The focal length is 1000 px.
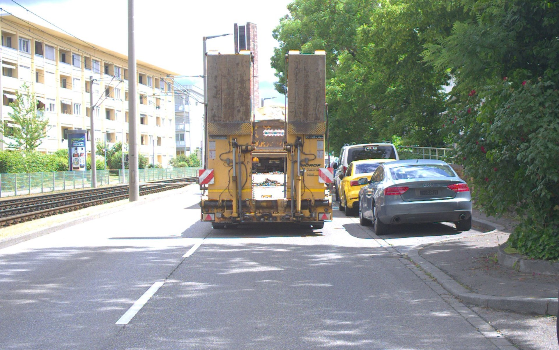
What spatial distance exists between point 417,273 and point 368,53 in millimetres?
27725

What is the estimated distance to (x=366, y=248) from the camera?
54.1ft

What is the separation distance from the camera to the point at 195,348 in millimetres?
7910

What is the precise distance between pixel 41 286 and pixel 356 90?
28.7m

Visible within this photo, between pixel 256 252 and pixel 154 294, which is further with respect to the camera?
pixel 256 252

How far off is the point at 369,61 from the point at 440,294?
1146 inches

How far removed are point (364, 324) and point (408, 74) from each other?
92.9 feet

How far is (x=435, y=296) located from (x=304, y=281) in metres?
1.96

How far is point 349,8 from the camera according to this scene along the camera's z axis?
41207 millimetres

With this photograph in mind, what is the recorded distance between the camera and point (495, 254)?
14.1 metres

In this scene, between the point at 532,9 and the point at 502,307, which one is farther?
the point at 532,9

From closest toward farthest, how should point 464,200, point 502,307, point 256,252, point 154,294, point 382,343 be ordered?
point 382,343
point 502,307
point 154,294
point 256,252
point 464,200

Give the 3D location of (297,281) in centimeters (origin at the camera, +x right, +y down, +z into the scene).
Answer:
(25, 133, 1227)

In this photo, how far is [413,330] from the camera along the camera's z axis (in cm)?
878

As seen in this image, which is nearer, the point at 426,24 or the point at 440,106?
the point at 426,24

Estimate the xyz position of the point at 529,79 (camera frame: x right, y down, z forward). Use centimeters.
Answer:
(292, -106, 1157)

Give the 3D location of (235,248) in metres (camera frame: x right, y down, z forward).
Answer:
(-0.70, 1.27, 16.52)

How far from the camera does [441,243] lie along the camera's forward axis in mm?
15775

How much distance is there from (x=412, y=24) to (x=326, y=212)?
14951 mm

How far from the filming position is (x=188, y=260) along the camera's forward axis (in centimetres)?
1480

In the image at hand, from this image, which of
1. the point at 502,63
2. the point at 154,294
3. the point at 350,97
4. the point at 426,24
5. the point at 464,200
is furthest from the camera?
the point at 350,97

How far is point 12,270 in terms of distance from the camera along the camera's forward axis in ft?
44.4

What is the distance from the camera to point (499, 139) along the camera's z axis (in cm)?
1097
